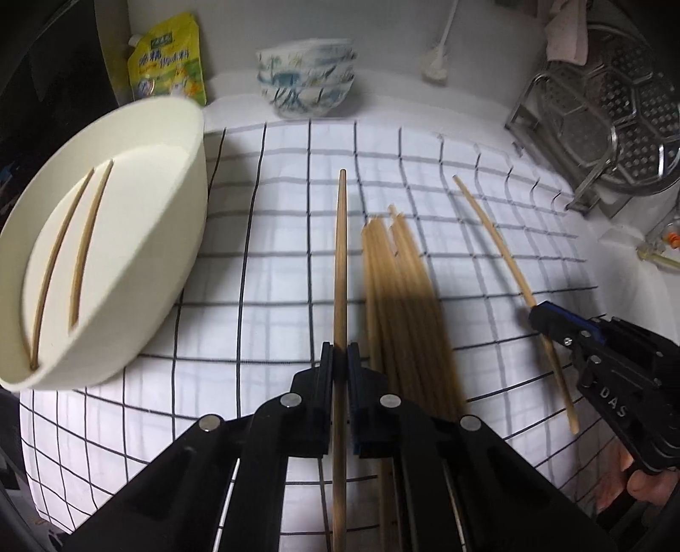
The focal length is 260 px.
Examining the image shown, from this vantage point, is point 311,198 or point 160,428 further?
point 311,198

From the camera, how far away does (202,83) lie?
0.26m

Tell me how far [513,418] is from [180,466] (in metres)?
0.21

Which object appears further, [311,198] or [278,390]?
[311,198]

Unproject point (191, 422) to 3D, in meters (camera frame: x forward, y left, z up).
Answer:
(0.128, 0.093, -0.086)

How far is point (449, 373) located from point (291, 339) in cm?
10.8

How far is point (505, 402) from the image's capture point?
153 mm

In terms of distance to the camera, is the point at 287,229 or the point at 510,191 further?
the point at 510,191

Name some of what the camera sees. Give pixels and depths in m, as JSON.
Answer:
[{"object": "basin", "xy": [140, 238], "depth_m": 0.091}]

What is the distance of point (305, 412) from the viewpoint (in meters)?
0.07

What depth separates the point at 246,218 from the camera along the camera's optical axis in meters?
0.20

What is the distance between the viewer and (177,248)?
12.8 centimetres

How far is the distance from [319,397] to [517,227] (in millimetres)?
272

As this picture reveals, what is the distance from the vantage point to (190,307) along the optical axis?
160 millimetres

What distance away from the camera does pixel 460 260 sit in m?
0.20

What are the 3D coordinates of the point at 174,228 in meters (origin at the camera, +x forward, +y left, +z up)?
(0.117, 0.088, 0.030)

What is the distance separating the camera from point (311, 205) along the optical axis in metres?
0.21
